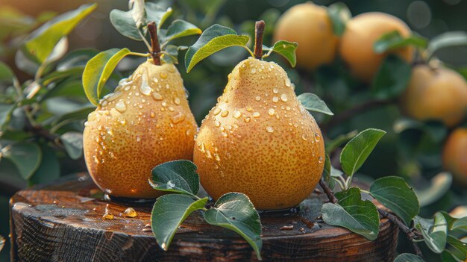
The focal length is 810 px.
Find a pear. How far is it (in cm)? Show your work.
Location: (260, 139)
Edges: (247, 59), (272, 208)
Apparent size = sqrt((272 - 247)**2 + (208 - 59)**2) = 151 px
Real size ~ 8.5 cm
Distance = focal length * real size / apparent size = 810 * 8.5 / 151 = 45.6 cm
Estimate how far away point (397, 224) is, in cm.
46.8
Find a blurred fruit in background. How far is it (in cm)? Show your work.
Location: (366, 40)
Edges: (346, 63), (398, 19)
Apparent size = sqrt((398 - 346)**2 + (63 - 19)**2) = 68 px
Real size ~ 6.2 cm
Distance = focal length * real size / apparent size = 810 * 6.2 / 68 = 73.9 cm
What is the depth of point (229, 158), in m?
0.453
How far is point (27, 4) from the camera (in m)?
0.932
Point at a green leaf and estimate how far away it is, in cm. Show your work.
Location: (55, 32)
Edges: (29, 53), (95, 4)
Apparent size = sqrt((95 - 29)**2 + (53 - 4)**2) = 82 px
Real size ~ 6.2 cm
Distance = focal length * real size / apparent size = 810 * 6.2 / 82 = 61.2 cm
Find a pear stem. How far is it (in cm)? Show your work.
Location: (154, 43)
Edges: (151, 22), (157, 65)
Apparent size = sqrt((157 - 151)**2 + (65 - 22)**2) = 43 px
Real size ~ 2.7 cm
Distance = focal length * real size / apparent size = 810 * 2.7 / 43 = 50.9 cm
